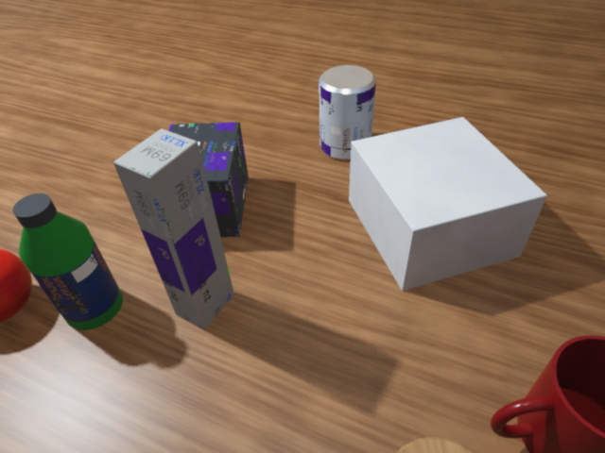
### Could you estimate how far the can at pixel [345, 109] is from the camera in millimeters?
~589 millimeters

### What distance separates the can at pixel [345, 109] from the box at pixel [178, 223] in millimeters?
~308 millimeters

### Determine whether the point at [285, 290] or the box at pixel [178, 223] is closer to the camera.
The box at pixel [178, 223]

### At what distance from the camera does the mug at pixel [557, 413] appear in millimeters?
~322 millimeters

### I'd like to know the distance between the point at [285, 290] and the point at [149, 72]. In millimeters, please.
~589 millimeters

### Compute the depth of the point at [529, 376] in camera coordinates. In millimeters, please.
~415 millimeters

